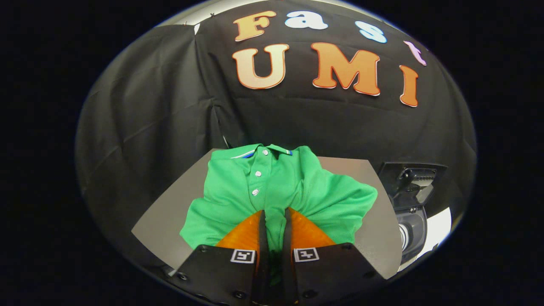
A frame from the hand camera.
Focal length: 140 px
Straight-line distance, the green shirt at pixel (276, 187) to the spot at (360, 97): 77.6 centimetres.
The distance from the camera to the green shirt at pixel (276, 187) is 16.6 centimetres.
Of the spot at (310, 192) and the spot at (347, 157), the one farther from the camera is the spot at (347, 157).
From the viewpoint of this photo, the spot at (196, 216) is 12.6 centimetres away.
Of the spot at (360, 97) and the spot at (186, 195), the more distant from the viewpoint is the spot at (360, 97).
